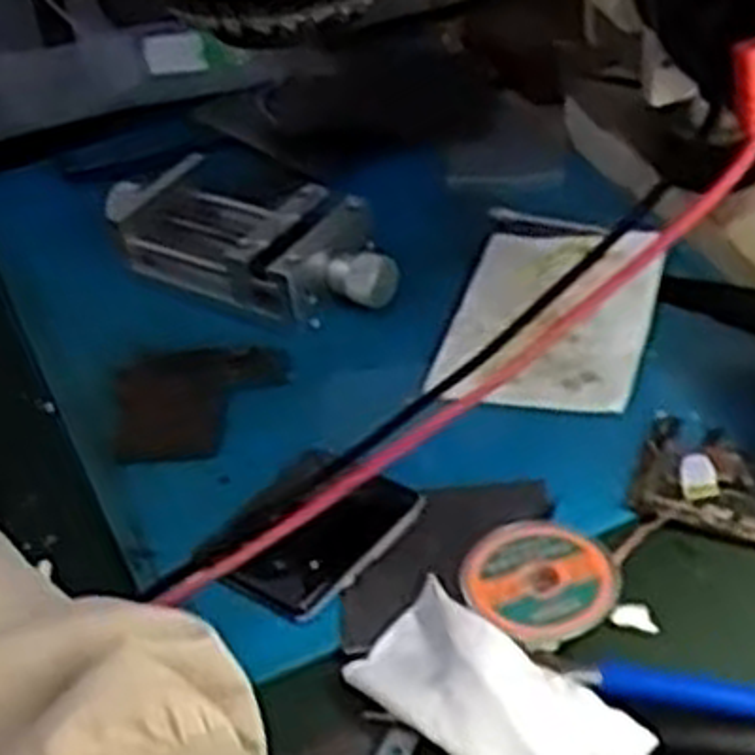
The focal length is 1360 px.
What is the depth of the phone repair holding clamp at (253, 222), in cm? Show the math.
Opposite edges: (113, 185), (398, 286)
Real size ≈ 12.5 cm
Apparent size = √((398 − 113)² + (286 − 185)²) = 302 px
Distance from the camera = focal length × real size ÷ apparent size = 1360 × 12.5 ÷ 302 = 56.3 cm
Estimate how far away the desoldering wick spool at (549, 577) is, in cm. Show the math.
Opposite edges: (481, 538), (598, 625)
Real size ≈ 4.4 cm
Apparent size = √((598 − 481)² + (625 − 538)²) = 146 px
Distance from the camera = focal length × real size ÷ apparent size = 1360 × 4.4 ÷ 146 = 41.0 cm
